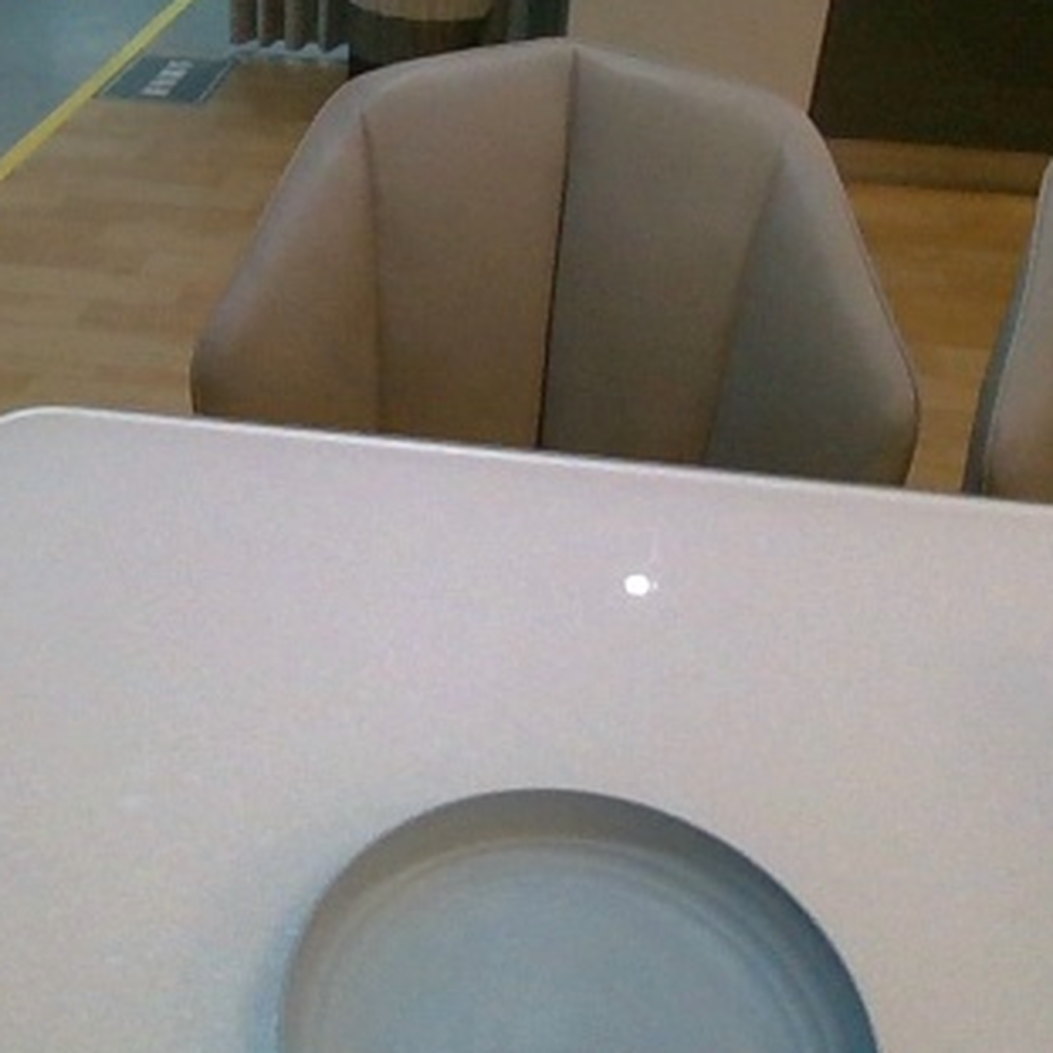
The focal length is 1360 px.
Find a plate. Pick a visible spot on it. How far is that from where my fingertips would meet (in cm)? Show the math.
Where the fingertips would meet: pixel (508, 700), depth ~ 10.2 cm
Plate: pixel (580, 1007), depth ~ 46.6 cm
Ahead = object depth - fingertip depth = 46.6 - 10.2 = 36.4 cm
Right of the fingertips ~ 5.7 cm
Down from the fingertips ~ 18.3 cm
Total distance = sqrt(ahead**2 + right**2 + down**2) = sqrt(36.4**2 + 5.7**2 + 18.3**2) = 41.1 cm
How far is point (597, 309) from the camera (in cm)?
93.4
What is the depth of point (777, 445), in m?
0.89
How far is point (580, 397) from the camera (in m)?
0.95
